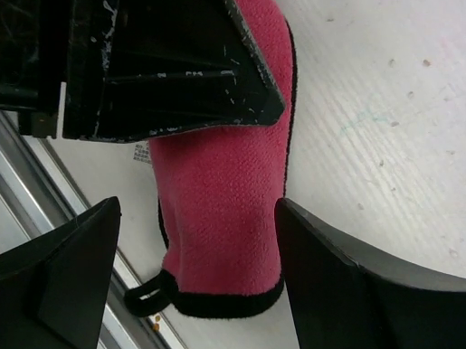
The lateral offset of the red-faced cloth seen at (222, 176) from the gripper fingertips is 0.011m to the right.
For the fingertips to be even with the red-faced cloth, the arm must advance 0.012m.
